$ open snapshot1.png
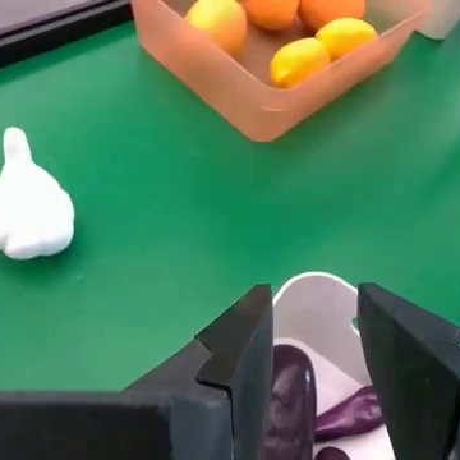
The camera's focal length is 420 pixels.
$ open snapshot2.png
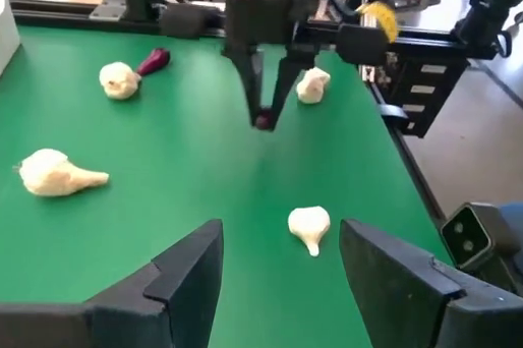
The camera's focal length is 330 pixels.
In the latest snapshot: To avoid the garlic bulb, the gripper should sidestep right.
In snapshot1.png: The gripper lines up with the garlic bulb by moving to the left.
